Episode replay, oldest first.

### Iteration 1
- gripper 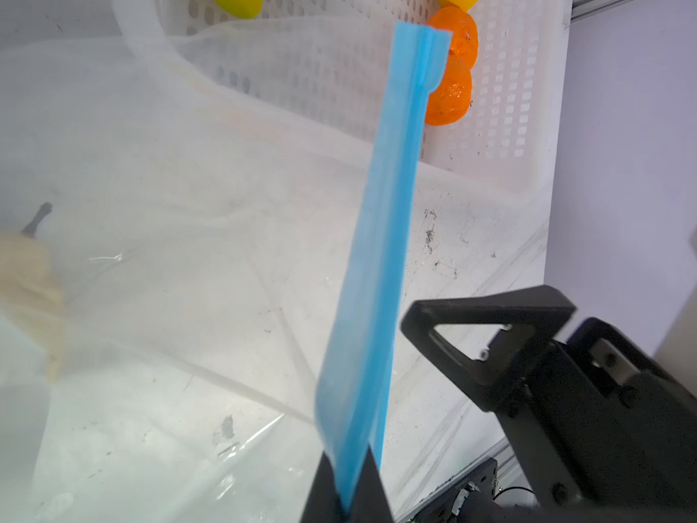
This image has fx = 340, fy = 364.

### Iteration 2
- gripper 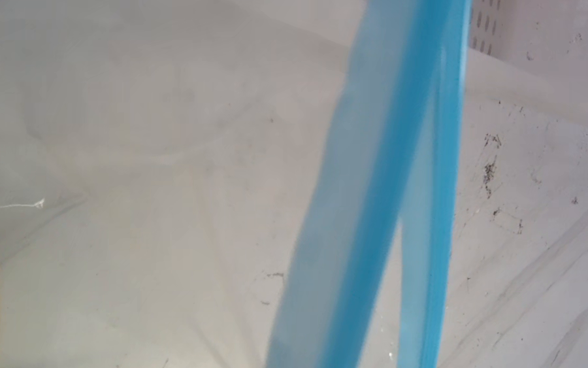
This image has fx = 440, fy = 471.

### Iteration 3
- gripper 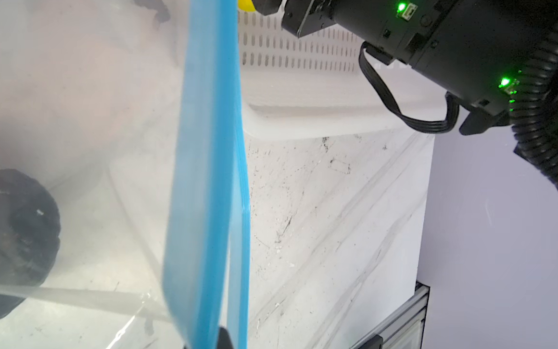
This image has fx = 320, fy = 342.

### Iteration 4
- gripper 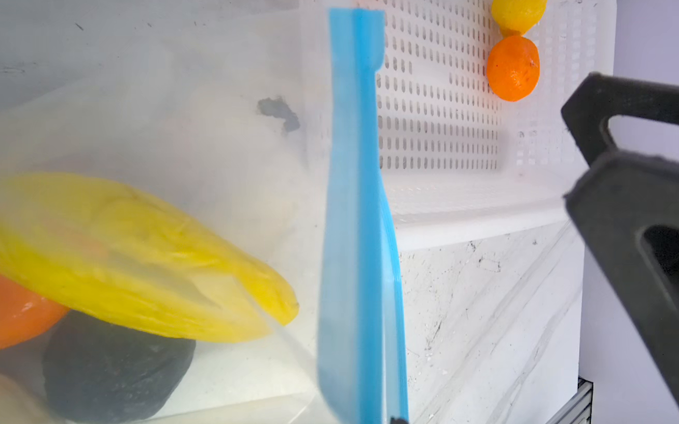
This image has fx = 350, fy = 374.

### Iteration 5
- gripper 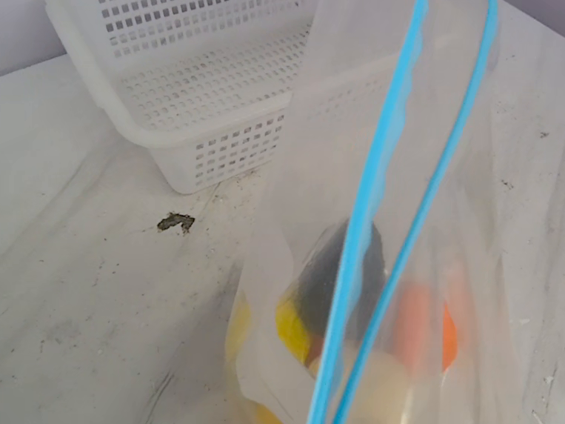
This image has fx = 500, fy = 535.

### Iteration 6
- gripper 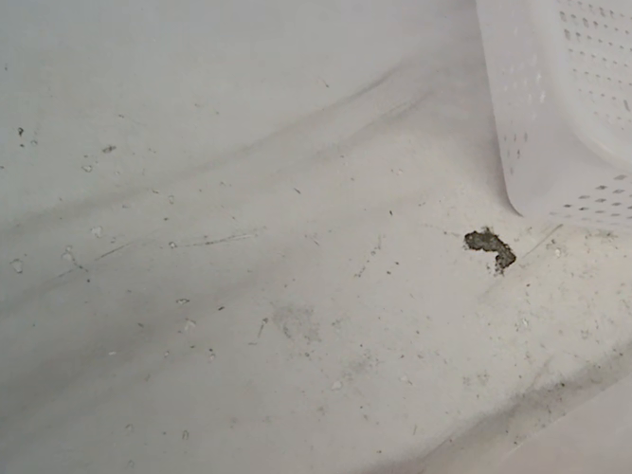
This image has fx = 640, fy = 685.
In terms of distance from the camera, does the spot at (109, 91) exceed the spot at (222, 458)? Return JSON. {"estimate": true}
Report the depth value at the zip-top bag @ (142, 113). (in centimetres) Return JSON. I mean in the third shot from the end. {"estimate_cm": 21.9}
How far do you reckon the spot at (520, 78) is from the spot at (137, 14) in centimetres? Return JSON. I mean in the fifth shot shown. {"estimate_cm": 45.7}
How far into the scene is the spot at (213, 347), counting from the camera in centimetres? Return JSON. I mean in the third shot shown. {"estimate_cm": 8.2}
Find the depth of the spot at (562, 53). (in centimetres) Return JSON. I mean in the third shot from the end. {"estimate_cm": 37.4}
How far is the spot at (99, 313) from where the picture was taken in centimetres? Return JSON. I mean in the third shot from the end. {"estimate_cm": 15.3}
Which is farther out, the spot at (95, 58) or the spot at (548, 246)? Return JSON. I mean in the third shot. {"estimate": "spot at (548, 246)"}
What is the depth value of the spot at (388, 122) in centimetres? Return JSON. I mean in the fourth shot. {"estimate_cm": 31.3}
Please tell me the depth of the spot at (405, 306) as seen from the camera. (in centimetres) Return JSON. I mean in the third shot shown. {"estimate_cm": 72.3}
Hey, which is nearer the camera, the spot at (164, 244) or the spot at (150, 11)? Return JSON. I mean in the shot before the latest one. {"estimate": "spot at (164, 244)"}
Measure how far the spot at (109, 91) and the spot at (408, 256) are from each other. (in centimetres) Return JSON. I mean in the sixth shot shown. {"estimate_cm": 16.1}
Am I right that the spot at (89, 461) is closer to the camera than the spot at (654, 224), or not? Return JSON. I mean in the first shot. {"estimate": true}
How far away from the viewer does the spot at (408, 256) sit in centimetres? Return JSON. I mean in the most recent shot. {"estimate_cm": 33.4}
